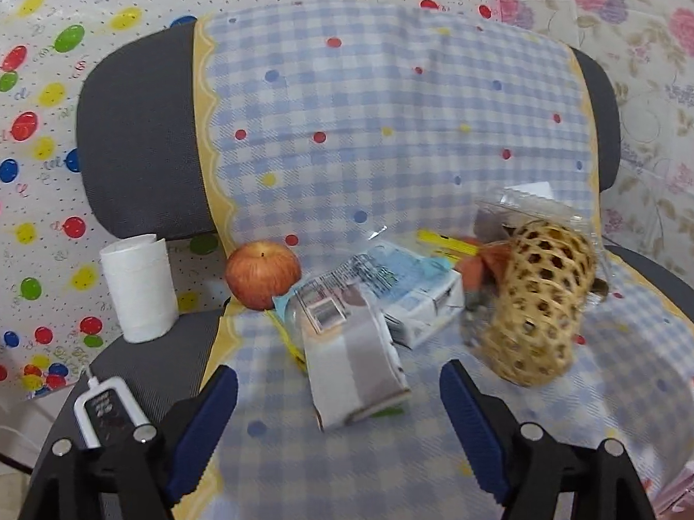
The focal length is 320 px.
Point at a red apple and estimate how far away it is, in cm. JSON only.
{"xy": [262, 269], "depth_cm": 31.5}
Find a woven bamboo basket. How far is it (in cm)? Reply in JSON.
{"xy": [533, 330], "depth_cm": 17.1}
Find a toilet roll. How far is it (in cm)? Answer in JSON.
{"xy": [136, 264], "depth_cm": 27.0}
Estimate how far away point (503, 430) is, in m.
0.072
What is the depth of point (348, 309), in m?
0.258
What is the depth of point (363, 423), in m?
0.205
